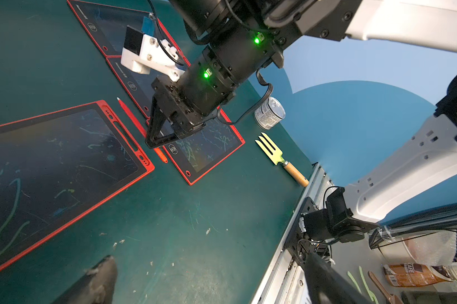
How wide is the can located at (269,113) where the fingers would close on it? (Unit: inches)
approximately 3.5 inches
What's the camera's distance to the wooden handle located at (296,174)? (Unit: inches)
approximately 20.7 inches
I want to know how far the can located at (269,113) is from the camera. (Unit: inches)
approximately 21.0 inches
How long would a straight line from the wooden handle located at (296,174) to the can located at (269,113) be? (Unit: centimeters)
approximately 17.9 centimeters
